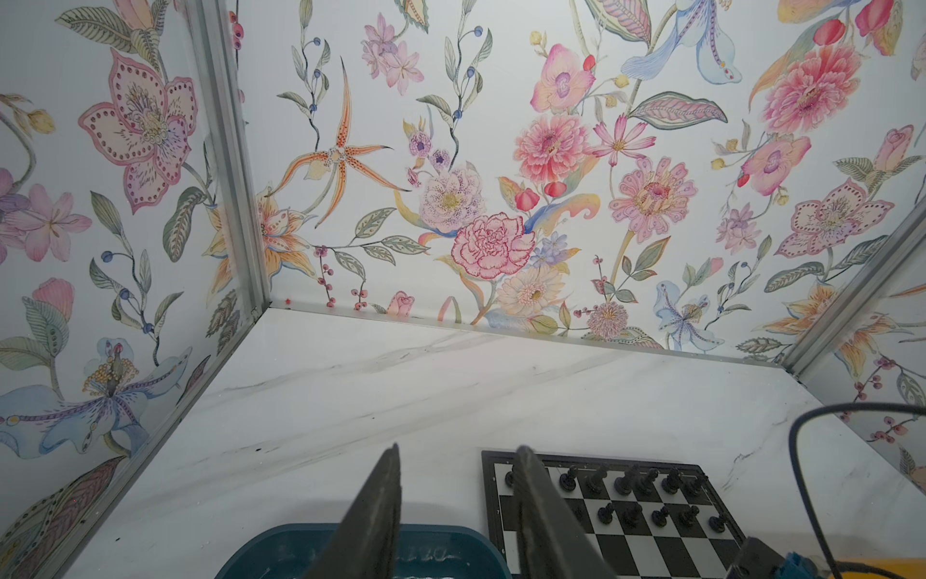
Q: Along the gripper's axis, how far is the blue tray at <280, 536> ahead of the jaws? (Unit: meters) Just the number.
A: 0.102
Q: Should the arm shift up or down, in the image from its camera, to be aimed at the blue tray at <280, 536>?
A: down
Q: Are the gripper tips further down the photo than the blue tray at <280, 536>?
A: no
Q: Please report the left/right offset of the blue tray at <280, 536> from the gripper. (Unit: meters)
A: 0.154 to the left
